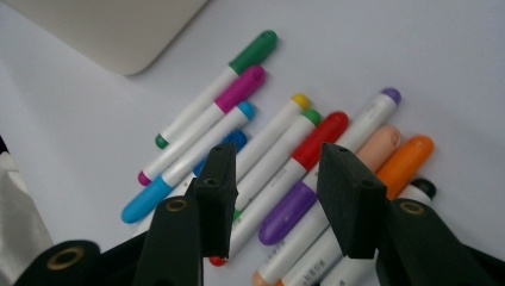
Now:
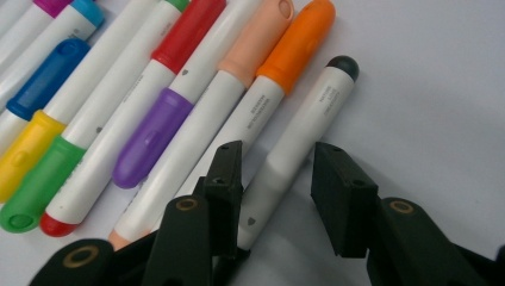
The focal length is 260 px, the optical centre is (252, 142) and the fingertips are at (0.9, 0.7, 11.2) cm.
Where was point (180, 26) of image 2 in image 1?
[314, 138]
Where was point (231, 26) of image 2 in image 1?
[352, 145]
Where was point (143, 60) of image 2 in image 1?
[285, 156]
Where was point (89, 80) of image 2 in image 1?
[247, 164]
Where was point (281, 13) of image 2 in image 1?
[391, 142]
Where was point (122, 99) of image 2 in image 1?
[268, 182]
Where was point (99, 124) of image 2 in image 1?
[251, 196]
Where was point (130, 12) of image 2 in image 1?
[278, 119]
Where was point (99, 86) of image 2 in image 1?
[253, 170]
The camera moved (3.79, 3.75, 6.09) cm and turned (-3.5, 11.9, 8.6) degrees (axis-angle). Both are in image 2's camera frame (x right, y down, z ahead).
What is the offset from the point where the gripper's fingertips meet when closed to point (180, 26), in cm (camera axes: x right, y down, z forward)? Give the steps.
Match in image 1: (314, 138)
Lens distortion: small
With the camera's turn undone = (314, 138) rotated by (3.5, -11.9, -8.6) degrees = (257, 117)
Disparity in y = 117 - 26 = 91 px
Pixels from centre = 117 - 142 = -25 px
Depth = (focal length * move down - pixels from centre * move ahead) / disparity = (260 * 3.75 - (-25) * 6.09) / 91 = (975 - (-152.25)) / 91 = 1127.25 / 91 = 12.4 cm
Right of the camera = (x - centre x) * depth / focal length = (180 - 252) * 12.4 / 260 = -3.4 cm
Down from the camera = (y - centre y) * depth / focal length = (26 - 142) * 12.4 / 260 = -5.5 cm
Offset = (right, down, depth) - fingertips = (-3.4, -5.5, 12.4) - (0.9, 0.7, 11.2) = (-4.3, -6.2, 1.2) cm
Between the fingers? no
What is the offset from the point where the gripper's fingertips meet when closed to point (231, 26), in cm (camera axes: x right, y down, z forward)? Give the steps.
Match in image 1: (352, 145)
Lens distortion: small
With the camera's turn undone = (352, 145) rotated by (3.5, -11.9, -8.6) degrees = (292, 119)
Disparity in y = 119 - 26 = 93 px
Pixels from centre = 119 - 142 = -23 px
Depth = (focal length * move down - pixels from centre * move ahead) / disparity = (260 * 3.75 - (-23) * 6.09) / 93 = (975 - (-140.07)) / 93 = 1115.07 / 93 = 12.0 cm
Right of the camera = (x - centre x) * depth / focal length = (231 - 252) * 12.0 / 260 = -1.0 cm
Down from the camera = (y - centre y) * depth / focal length = (26 - 142) * 12.0 / 260 = -5.4 cm
Offset = (right, down, depth) - fingertips = (-1.0, -5.4, 12.0) - (0.9, 0.7, 11.2) = (-1.9, -6.1, 0.8) cm
Between the fingers? no
